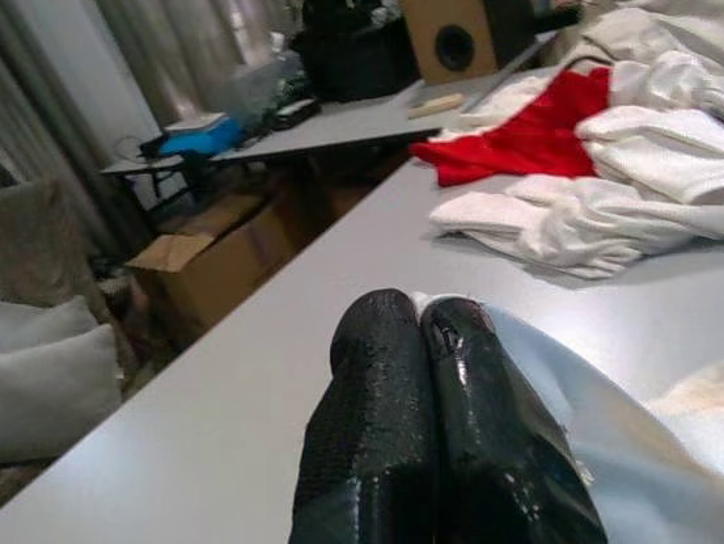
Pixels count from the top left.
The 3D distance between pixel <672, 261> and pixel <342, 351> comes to 521 mm.
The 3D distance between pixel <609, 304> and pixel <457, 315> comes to 462 mm.
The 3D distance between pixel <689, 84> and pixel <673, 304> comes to 313 mm.
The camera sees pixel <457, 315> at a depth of 80 mm.
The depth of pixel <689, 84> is 614 mm.
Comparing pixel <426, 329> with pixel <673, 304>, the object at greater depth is pixel <673, 304>.
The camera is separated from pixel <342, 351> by 83 mm.
